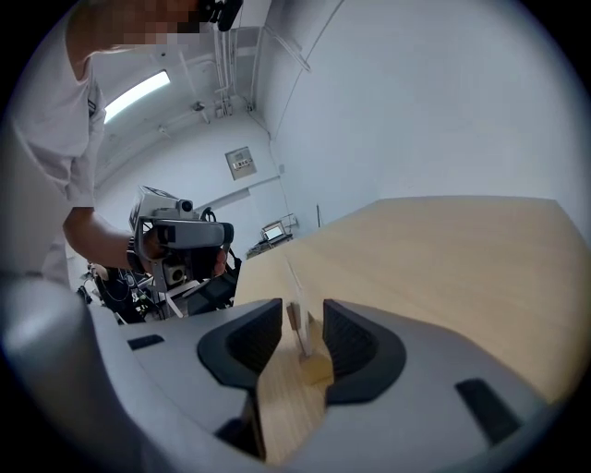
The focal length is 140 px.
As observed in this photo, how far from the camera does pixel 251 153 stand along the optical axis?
2.294 meters

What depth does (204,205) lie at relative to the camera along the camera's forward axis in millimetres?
2242

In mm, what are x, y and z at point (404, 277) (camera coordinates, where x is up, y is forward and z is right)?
(-81, 216, 196)

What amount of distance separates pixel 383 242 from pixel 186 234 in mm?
435

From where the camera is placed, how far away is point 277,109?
156.3cm

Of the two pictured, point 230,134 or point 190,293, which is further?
point 230,134

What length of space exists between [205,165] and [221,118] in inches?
38.53

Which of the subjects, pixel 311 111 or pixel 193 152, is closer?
pixel 311 111

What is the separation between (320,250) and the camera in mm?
474

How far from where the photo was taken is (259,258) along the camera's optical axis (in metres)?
0.638

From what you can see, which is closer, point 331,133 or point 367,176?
point 367,176

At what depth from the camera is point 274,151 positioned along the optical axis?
231.8 cm

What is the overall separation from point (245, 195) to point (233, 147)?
929 millimetres

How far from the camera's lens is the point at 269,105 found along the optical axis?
169.4cm

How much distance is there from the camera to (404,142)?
1.815 ft

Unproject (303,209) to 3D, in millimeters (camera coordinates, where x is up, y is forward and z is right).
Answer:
(406, 2291, 90)

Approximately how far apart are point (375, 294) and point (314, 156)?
150.2 cm
